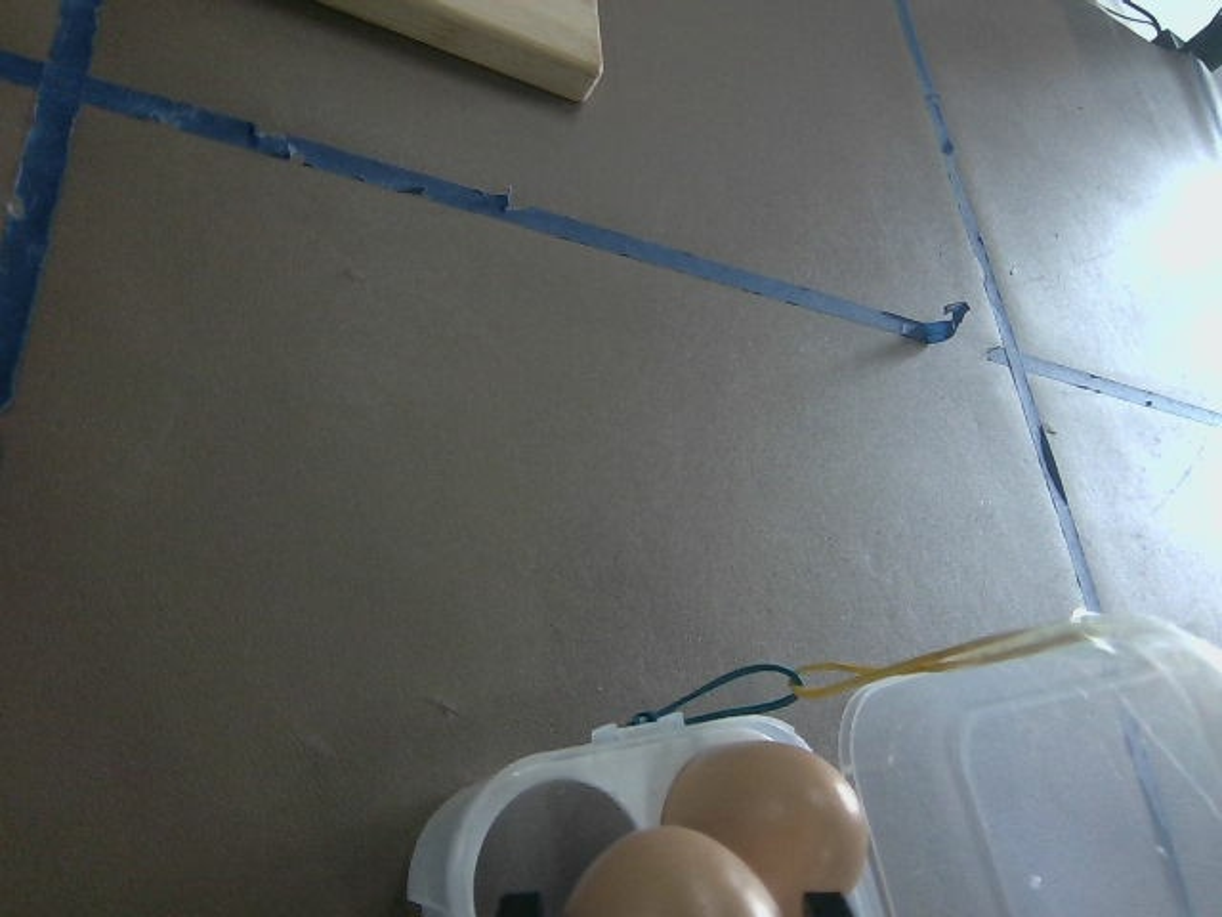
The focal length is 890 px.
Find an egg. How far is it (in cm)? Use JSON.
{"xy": [770, 801], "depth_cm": 19.6}
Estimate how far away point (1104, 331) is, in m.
0.491
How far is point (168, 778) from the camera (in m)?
0.186
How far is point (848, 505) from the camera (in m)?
0.327
